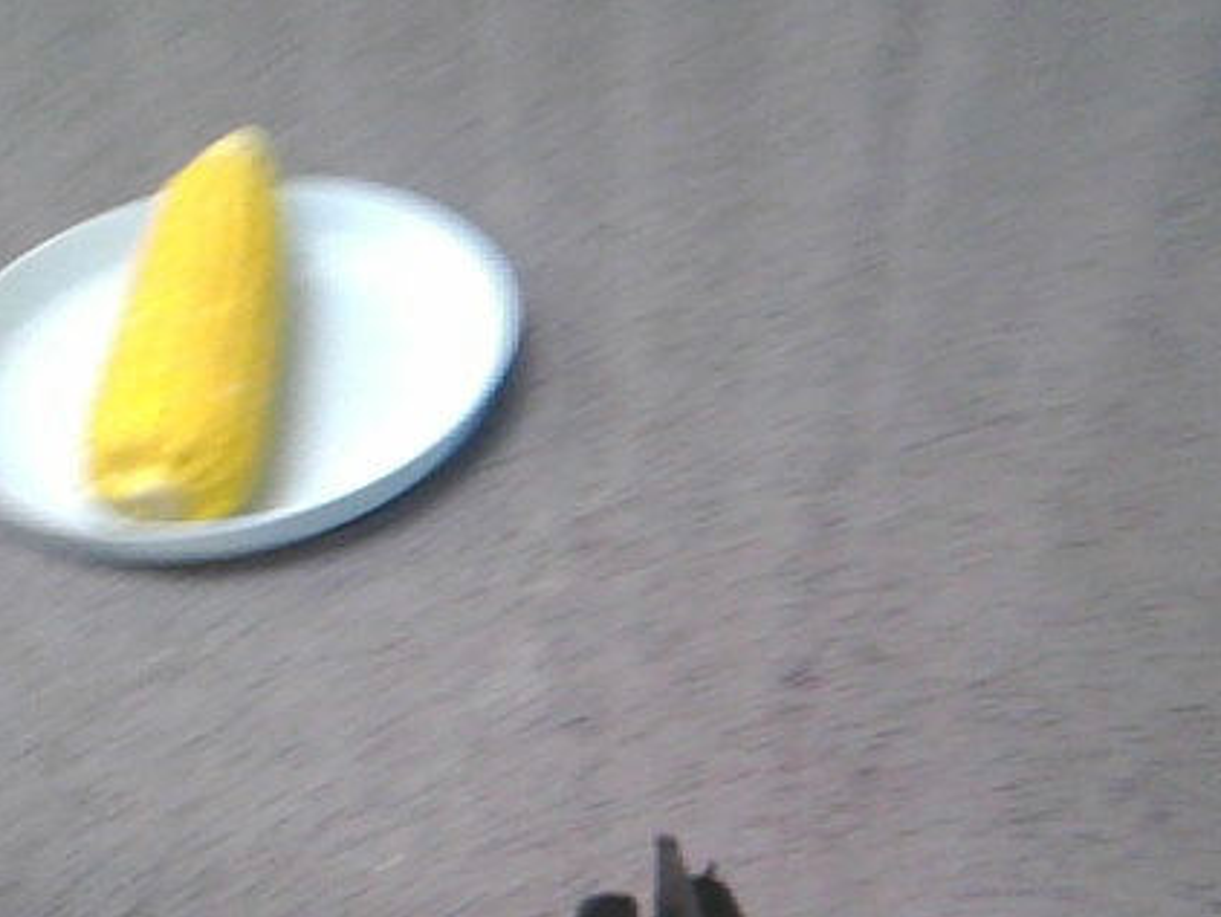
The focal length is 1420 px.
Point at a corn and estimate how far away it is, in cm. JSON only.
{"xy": [177, 432], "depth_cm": 40.4}
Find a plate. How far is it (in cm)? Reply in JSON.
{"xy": [403, 316], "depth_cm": 50.9}
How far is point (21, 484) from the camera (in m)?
0.439
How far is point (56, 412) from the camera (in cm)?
47.1
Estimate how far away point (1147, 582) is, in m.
0.421
